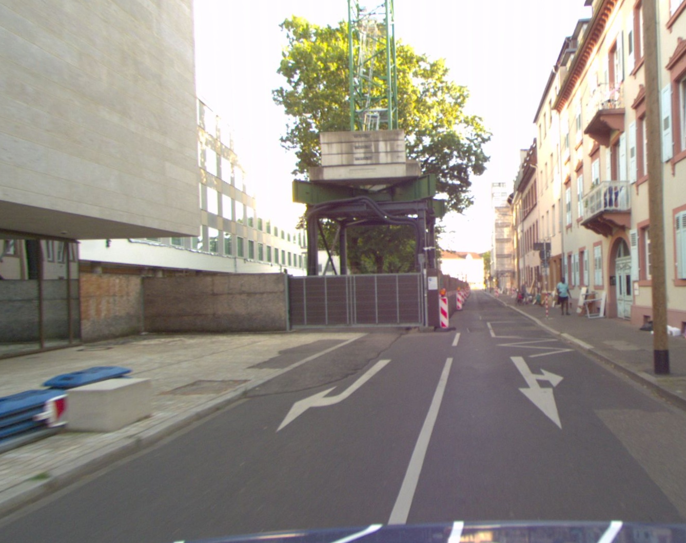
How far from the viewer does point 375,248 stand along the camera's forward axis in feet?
128

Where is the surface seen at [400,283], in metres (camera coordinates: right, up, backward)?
(2.15, -0.42, -16.30)

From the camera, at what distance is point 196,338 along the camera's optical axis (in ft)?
59.0

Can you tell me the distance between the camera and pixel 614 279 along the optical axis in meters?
15.8

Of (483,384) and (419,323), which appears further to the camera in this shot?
(419,323)

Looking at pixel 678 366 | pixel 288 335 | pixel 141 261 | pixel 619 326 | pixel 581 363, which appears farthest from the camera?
pixel 141 261

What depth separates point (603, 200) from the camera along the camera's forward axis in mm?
13646

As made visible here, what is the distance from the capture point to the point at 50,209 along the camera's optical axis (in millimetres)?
10111

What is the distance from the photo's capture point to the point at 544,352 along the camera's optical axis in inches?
413

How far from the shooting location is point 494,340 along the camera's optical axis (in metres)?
13.1

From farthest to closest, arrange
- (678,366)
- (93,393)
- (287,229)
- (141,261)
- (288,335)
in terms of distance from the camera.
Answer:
1. (287,229)
2. (141,261)
3. (288,335)
4. (678,366)
5. (93,393)

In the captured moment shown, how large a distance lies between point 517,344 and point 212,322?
10.7 meters

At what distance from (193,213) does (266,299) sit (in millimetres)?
4250

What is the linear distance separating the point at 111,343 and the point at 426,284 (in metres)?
9.95

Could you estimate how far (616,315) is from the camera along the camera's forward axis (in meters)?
15.7

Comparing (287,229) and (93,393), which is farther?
(287,229)

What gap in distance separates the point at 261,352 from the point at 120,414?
282 inches

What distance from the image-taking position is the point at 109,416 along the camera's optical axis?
19.3 feet

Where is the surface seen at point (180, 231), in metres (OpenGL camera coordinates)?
(-3.96, 1.01, -13.73)

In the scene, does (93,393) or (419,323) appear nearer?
(93,393)

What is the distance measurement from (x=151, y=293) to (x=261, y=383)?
10.8 m

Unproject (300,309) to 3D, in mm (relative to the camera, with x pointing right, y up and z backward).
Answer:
(-1232, -1319, -17252)

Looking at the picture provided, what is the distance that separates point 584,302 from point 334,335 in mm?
11259
